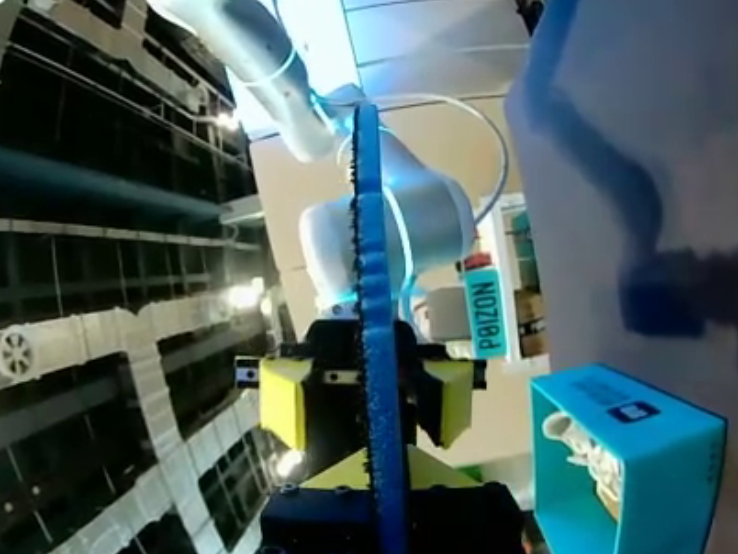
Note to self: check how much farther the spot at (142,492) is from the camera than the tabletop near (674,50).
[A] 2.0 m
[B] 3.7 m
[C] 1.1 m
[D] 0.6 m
[B]
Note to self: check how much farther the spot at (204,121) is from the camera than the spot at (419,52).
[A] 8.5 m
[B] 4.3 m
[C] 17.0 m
[B]
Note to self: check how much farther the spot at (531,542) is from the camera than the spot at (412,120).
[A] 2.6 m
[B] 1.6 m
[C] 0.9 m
[C]
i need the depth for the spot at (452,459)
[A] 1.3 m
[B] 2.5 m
[B]
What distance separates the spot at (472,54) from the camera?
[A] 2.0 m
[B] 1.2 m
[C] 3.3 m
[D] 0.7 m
[A]
